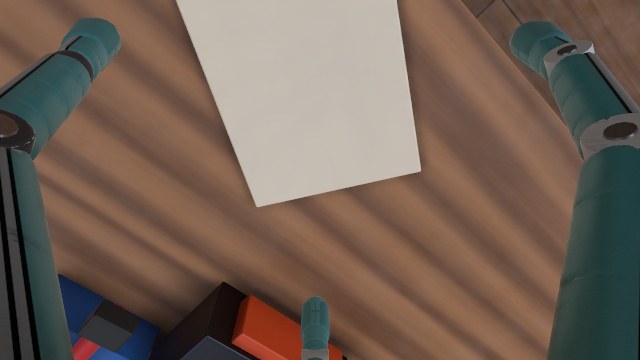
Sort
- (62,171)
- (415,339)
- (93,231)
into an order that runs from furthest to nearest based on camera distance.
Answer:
(415,339)
(93,231)
(62,171)

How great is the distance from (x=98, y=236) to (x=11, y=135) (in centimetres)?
34.1

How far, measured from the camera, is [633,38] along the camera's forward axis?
43.21 inches

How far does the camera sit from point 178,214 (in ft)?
1.19

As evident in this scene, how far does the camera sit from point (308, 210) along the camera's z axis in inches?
14.22

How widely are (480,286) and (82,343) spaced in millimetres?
385

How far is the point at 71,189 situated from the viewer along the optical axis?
0.35m

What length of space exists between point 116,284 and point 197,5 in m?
0.29

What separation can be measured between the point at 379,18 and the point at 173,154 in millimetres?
201

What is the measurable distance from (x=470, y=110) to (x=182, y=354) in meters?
0.33

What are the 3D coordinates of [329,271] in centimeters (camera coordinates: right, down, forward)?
(1.0, 9.4, 39.6)

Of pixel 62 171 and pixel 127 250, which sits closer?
pixel 62 171

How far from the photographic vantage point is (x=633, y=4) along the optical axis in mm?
1056

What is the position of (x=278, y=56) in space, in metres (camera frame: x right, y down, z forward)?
(-0.031, -0.092, 0.287)

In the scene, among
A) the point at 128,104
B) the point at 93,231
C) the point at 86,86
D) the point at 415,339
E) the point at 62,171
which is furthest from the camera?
the point at 415,339

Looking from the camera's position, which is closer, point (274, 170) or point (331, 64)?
point (331, 64)

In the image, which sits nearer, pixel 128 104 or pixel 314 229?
pixel 128 104

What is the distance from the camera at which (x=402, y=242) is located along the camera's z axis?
1.243ft

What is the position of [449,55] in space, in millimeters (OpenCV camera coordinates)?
(99, -95, 295)

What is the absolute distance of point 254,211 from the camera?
0.36m

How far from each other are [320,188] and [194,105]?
0.412 feet

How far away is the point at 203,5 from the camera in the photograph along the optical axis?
271mm

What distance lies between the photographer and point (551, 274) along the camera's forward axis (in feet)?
1.31
